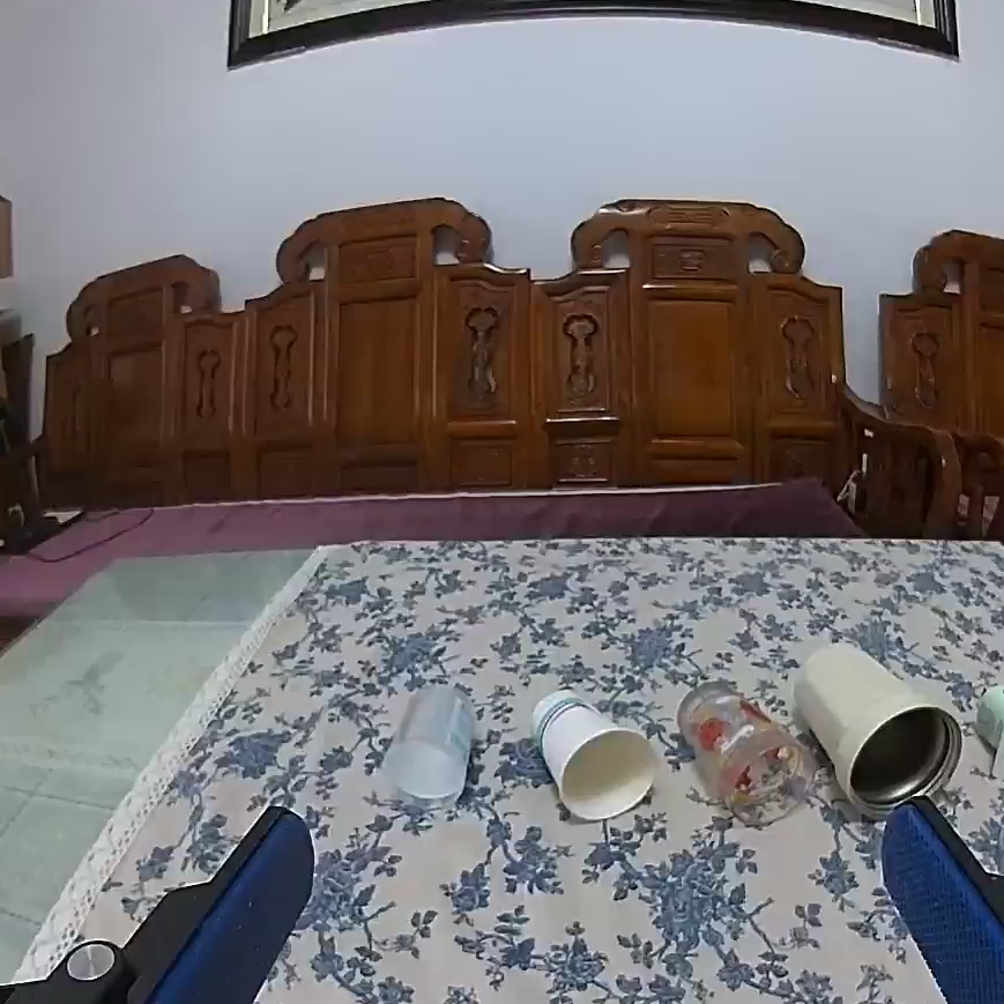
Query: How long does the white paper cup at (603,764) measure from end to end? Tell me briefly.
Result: Somewhere around 0.095 m.
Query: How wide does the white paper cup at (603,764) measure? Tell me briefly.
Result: roughly 0.062 m
